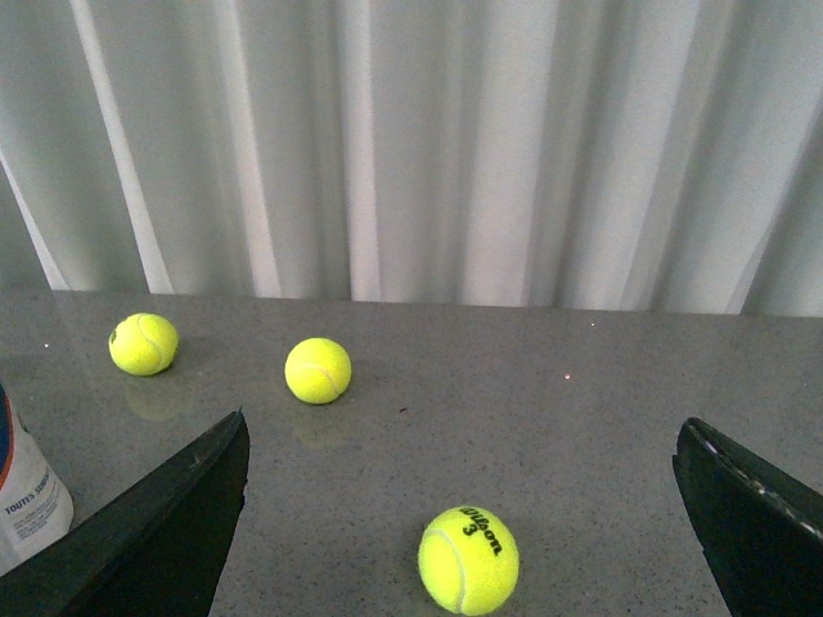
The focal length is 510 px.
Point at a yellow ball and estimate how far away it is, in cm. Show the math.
Position in the image: (467, 555)
Edges: (418, 561), (518, 561)
Span in the image = 518 - 418 = 100 px
Actual span ≈ 6.7 cm
Distance = focal length · actual span / span in the image = 510 · 6.7 / 100 = 34.2 cm
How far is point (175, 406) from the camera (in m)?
0.531
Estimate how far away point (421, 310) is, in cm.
71.3
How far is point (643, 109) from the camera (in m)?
0.591
